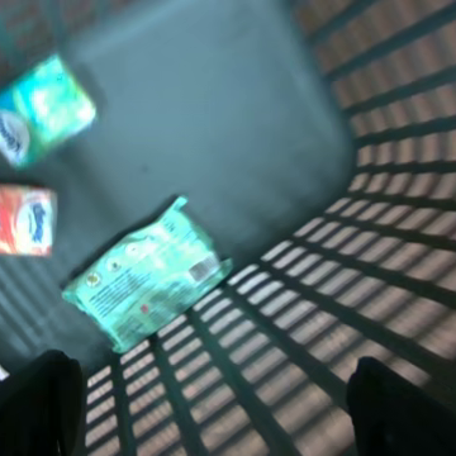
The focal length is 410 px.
(1) position of the barcode wrt camera, x right, y down, z forward, units cm?
Solution: (-0.3, 3.1, 35.0)
(2) in camera coordinates (x right, y down, z forward), what is the position of the pale green packet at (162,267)? use cm.
Solution: (-3.9, 3.1, 33.7)
